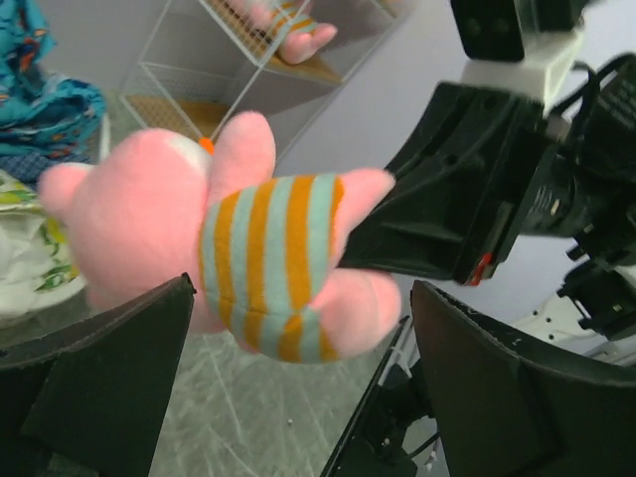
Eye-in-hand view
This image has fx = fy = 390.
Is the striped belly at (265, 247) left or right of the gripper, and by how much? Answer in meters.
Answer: 0.014 m to the left.
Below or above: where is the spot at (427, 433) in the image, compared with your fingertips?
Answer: Below.
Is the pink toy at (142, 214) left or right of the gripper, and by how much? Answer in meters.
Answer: 0.071 m to the left.
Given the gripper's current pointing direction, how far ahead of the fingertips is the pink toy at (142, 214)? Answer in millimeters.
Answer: ~35 mm.
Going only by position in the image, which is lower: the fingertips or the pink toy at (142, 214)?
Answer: The fingertips.
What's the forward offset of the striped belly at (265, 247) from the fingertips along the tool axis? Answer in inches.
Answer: ~0.6 in.
